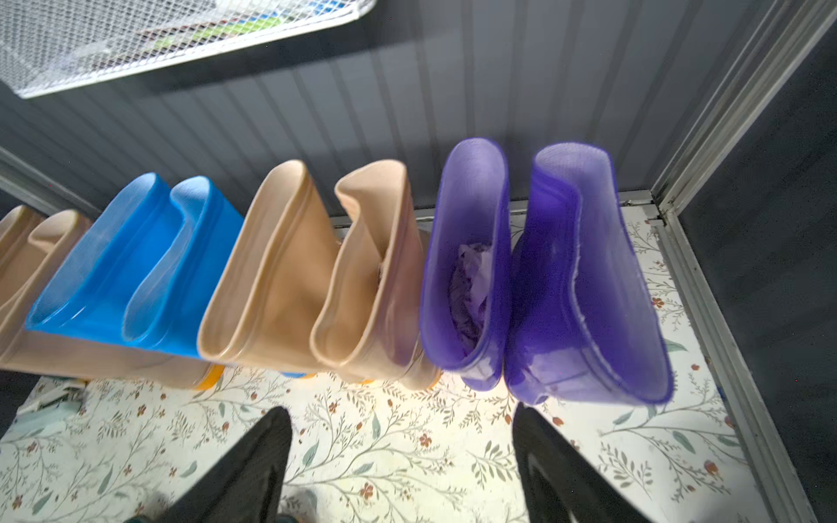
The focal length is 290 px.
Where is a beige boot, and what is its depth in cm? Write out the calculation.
Location: (268, 297)
Endpoints: (260, 366), (281, 164)
Size in the image = √((281 - 260)² + (366 - 164)²) = 203 px
Actual size ≈ 16.4 cm
Distance = focal length × actual size / size in the image = 290 × 16.4 / 203 = 23.4 cm
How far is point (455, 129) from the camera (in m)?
0.440
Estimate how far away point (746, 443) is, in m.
0.315
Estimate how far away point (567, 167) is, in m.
0.206
